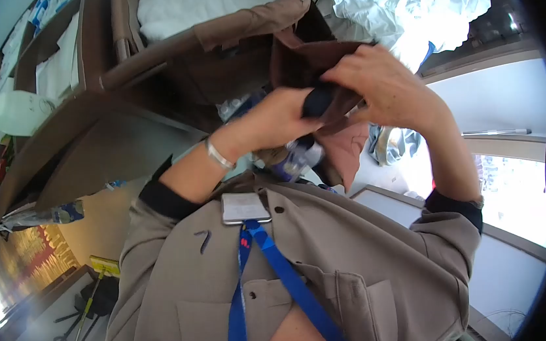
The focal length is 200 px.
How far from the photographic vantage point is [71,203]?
624 millimetres

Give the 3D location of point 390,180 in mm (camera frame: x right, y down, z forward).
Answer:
(942, 82, 1423)

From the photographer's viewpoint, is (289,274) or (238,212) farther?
(238,212)

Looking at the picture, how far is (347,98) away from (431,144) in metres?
0.115

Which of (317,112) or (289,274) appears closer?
(289,274)

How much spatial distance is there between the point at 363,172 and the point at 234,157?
4.434 ft

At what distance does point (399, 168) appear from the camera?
141.3cm

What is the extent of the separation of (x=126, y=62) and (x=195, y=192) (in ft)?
0.612

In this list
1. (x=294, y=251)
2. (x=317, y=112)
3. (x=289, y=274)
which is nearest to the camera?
(x=289, y=274)

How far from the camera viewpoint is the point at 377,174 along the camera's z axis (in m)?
1.412

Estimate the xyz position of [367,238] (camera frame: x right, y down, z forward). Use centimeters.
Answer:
(10.2, 7.1, 19.0)

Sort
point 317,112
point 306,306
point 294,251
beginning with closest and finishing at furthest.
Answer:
1. point 306,306
2. point 294,251
3. point 317,112

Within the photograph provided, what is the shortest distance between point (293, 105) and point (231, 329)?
0.778ft

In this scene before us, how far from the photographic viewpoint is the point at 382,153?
130.2 cm

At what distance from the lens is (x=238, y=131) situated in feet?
0.778

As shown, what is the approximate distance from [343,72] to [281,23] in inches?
3.72

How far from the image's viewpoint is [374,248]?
0.180 metres

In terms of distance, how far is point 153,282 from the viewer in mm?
144

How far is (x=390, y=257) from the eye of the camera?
0.557 feet

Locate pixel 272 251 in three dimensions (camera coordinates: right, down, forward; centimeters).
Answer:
(0.0, 7.6, 18.0)

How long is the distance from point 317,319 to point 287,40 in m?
0.304

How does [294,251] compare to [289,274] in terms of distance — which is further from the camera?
[294,251]

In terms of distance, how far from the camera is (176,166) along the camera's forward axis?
25.3 cm
